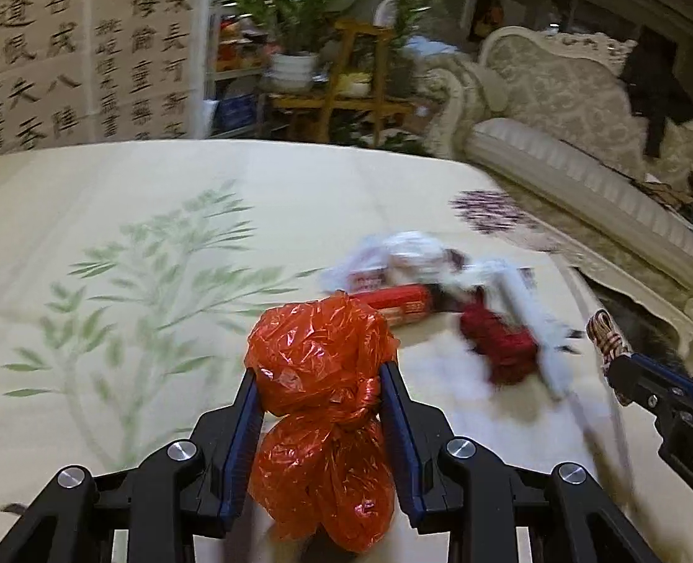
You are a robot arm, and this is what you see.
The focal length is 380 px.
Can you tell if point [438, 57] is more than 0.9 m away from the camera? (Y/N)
Y
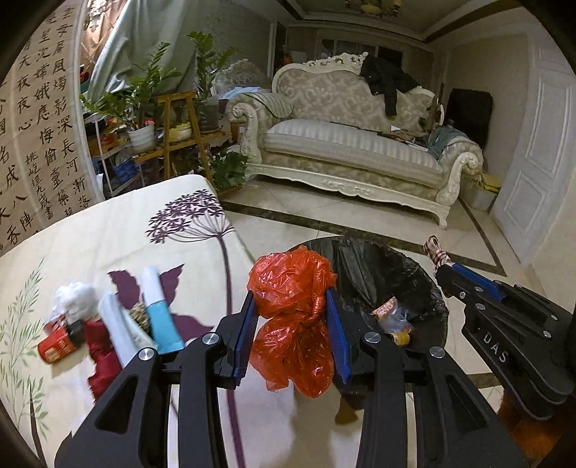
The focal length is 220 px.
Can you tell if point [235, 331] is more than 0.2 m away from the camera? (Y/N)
N
